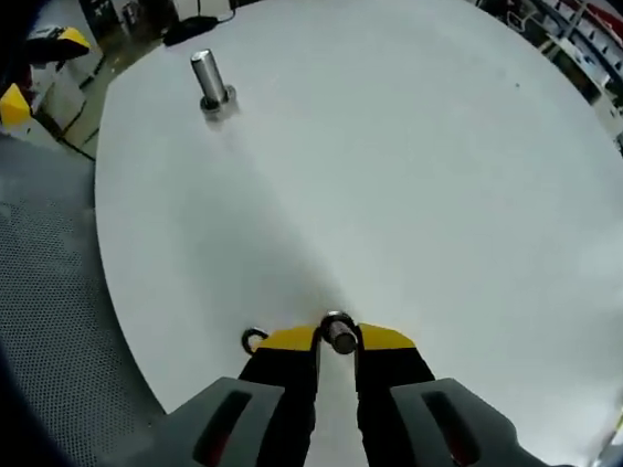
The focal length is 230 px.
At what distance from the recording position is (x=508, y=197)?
0.507 ft

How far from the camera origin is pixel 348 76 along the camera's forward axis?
0.200m

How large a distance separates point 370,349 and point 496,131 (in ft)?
0.834

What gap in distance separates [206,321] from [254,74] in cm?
24.4

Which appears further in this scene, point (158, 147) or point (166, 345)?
point (158, 147)

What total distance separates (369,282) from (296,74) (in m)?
0.214

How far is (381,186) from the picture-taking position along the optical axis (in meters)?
0.162

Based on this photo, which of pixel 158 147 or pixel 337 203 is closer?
pixel 337 203

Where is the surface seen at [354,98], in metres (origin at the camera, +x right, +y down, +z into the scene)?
(0.038, -0.125, 0.189)

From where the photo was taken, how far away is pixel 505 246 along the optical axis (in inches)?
5.61

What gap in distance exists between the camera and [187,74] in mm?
223

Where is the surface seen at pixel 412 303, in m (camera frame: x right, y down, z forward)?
(0.065, 0.046, 0.137)

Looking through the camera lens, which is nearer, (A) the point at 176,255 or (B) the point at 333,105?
(A) the point at 176,255

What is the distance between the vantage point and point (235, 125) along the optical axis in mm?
186

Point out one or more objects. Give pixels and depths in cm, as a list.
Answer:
- stud (211, 80): 15.0 cm
- washer (247, 340): 13.5 cm

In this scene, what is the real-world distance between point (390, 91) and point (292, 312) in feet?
0.715

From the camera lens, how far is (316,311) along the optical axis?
0.139 m

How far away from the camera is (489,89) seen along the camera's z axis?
0.200 metres
